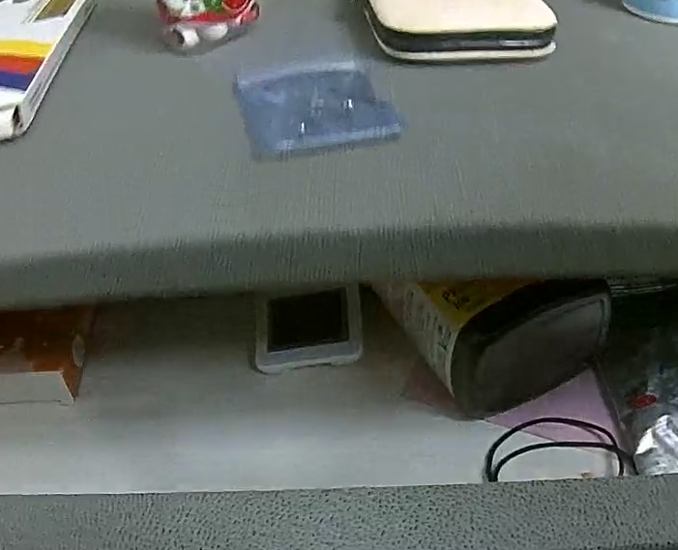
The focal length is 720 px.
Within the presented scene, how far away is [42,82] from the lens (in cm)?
22.9

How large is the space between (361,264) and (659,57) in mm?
154

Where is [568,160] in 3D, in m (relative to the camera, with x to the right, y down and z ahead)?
(0.059, -0.032, 0.182)

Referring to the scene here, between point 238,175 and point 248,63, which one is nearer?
point 238,175

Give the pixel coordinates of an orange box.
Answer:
(14, 361)

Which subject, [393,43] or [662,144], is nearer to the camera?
[662,144]

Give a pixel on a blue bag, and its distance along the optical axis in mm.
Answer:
(313, 105), 207 mm

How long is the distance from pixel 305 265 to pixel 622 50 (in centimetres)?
15.6

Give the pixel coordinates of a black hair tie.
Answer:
(555, 448)

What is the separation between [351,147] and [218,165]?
0.115 feet

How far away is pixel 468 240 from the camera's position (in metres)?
0.164

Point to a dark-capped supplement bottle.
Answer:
(516, 342)

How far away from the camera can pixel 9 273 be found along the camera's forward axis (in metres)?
0.166

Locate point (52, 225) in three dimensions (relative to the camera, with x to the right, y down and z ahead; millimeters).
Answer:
(-72, -15, 173)

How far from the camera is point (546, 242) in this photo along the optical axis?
0.164 meters

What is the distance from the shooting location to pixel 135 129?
20.7cm

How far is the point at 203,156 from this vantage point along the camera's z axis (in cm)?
19.1

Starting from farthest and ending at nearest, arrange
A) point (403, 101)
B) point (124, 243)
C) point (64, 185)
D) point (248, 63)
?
1. point (248, 63)
2. point (403, 101)
3. point (64, 185)
4. point (124, 243)

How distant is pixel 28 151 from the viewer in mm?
205

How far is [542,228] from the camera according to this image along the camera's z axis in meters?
0.163

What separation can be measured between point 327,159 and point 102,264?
0.205 feet

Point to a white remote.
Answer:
(309, 332)
